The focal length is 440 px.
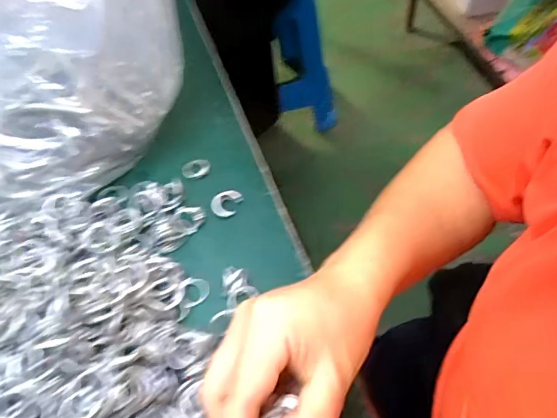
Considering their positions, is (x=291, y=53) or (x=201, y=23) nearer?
(x=201, y=23)

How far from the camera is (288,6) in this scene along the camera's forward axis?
4.401 ft

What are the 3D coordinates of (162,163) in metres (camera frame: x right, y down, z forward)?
(-0.118, -0.047, 0.458)

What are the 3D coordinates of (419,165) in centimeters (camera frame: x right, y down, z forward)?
(10.8, -3.3, 33.3)

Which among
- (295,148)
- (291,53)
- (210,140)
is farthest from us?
(291,53)

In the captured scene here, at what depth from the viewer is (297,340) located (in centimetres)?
21.8

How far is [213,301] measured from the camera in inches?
14.71

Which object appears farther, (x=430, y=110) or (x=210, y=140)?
(x=430, y=110)

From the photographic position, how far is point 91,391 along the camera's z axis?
278mm

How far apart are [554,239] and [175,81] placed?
36.3cm

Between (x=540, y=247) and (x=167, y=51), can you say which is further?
(x=167, y=51)

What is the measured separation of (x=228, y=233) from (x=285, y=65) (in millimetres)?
1325

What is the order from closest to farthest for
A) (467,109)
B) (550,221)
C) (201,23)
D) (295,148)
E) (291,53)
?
(550,221) < (467,109) < (201,23) < (295,148) < (291,53)

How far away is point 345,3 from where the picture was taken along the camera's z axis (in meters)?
1.639

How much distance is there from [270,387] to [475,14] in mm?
1349

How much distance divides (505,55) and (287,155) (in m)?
0.647

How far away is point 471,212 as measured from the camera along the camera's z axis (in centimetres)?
30.4

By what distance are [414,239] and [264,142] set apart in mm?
1059

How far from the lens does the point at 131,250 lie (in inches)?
14.93

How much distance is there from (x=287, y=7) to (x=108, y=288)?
1.234 metres

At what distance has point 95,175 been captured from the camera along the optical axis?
1.370 ft

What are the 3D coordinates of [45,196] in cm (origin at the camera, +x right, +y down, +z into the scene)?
(-20.5, -1.1, 40.5)

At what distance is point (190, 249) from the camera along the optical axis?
0.399 metres
